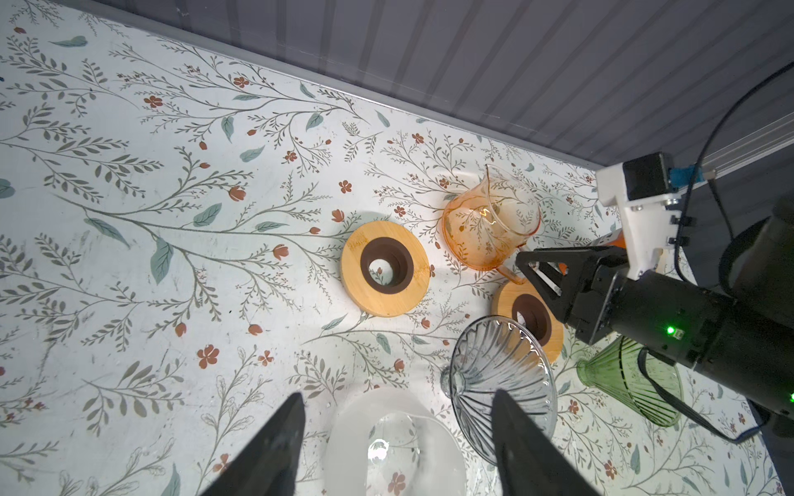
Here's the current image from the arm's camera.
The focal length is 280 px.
What left/right and up/down correction puts the frosted white carafe near (x=395, y=442) dead ahead of the jaws in centimetres? Round it. Spell it out.
right by zero centimetres, down by nineteen centimetres
How far should I advance the hand so its fingertips are level with the frosted white carafe near (x=395, y=442) in centimetres? Round it. Spell it out.
ten centimetres
